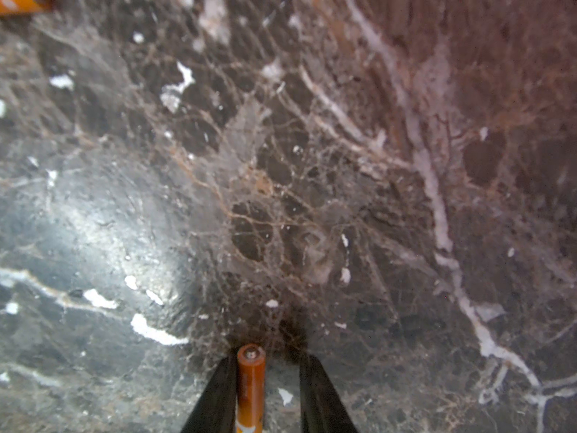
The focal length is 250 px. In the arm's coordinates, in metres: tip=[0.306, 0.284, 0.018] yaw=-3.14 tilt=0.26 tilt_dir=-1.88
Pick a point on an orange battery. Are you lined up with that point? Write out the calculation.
Orange battery: pixel (252, 355)
Spot straight below the gripper: (264, 371)
Error right in the picture ≈ -0.005 m
Error up in the picture ≈ 0.008 m
Picture right, in the arm's axes = (cos(yaw), sin(yaw)) = (cos(-3.14), sin(-3.14)) = (-1.000, -0.002)
Picture up, in the arm's axes = (-sin(yaw), cos(yaw)) = (0.002, -1.000)
Move = error right · picture right + error up · picture up = -0.005 · (-1.000, -0.002) + 0.008 · (0.002, -1.000) = (0.005, -0.008) m
Target = tip + move = (0.306, 0.284) + (0.005, -0.008) = (0.311, 0.276) m
Distance to move = √(0.005² + (-0.008)²) = 0.009 m
Lined up (within 0.02 m)? 0.009 < 0.02, so yes
